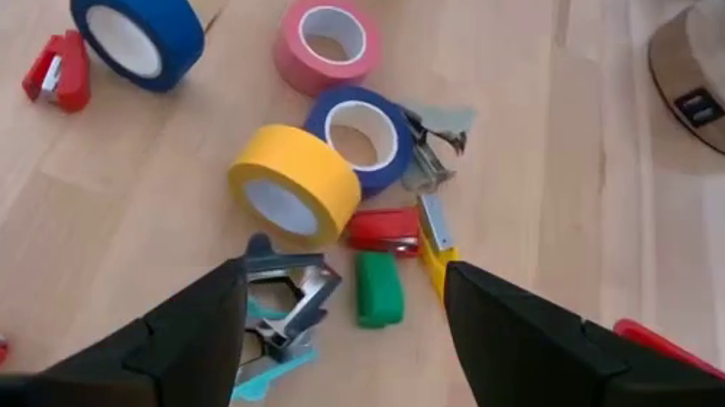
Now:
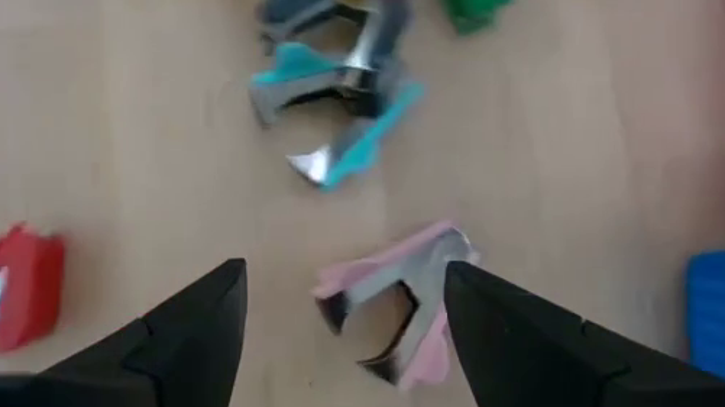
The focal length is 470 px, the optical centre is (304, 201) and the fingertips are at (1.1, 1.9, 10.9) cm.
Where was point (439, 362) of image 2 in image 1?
out of view
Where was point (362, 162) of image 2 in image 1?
[255, 392]
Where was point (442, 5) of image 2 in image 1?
[354, 304]
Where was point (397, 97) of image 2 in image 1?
[300, 354]
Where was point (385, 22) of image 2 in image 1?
[311, 304]
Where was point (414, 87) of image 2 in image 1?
[314, 351]
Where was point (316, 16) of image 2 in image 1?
[270, 278]
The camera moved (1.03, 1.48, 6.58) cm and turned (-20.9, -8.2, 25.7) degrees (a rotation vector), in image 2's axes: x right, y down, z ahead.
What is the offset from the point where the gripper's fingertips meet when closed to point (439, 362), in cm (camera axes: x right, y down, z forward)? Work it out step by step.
Same point in image 1: out of view, so can't triangulate
Depth ≈ 16.3 cm
Right of the camera = (x − centre x) × depth ÷ focal length = (439 − 304) × 16.3 ÷ 470 = 4.7 cm
Down from the camera = (y − centre y) × depth ÷ focal length = (362 − 201) × 16.3 ÷ 470 = 5.6 cm
From the fingertips = (right, down, depth) − fingertips = (4.7, 5.6, 16.3) − (1.1, 1.9, 10.9) = (3.6, 3.7, 5.4) cm
Is that point where the fingertips would close? no
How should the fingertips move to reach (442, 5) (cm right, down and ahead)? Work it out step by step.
Same point in image 1: (354, 304)
Lens distortion: small
Corrected for the turn = (354, 304) rotated by (20.9, 8.2, -25.7) degrees = (424, 88)
Disparity in y = 88 − 5 = 83 px
Pixels from centre = 88 − 201 = -113 px
Depth = (focal length × move down − pixels from centre × move ahead) ÷ disparity = (470 × 1.48 − (-113) × 6.58) ÷ 83 = (695.6 − (-743.54)) ÷ 83 = 1439.14 ÷ 83 = 17.3 cm
Right of the camera = (x − centre x) × depth ÷ focal length = (442 − 304) × 17.3 ÷ 470 = 5.1 cm
Down from the camera = (y − centre y) × depth ÷ focal length = (5 − 201) × 17.3 ÷ 470 = -7.2 cm
From the fingertips = (right, down, depth) − fingertips = (5.1, -7.2, 17.3) − (1.1, 1.9, 10.9) = (4.0, -9.1, 6.4) cm
Is that point where the fingertips would close? no
